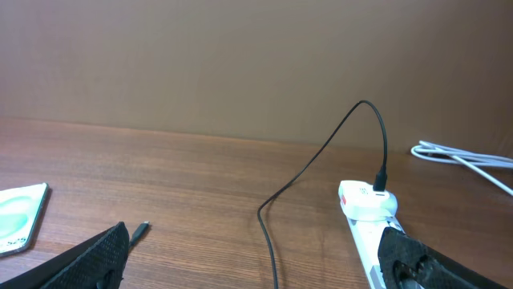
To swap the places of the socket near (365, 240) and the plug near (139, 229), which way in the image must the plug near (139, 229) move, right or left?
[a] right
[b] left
a
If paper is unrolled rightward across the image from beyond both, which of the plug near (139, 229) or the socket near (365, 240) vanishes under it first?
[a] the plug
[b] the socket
a
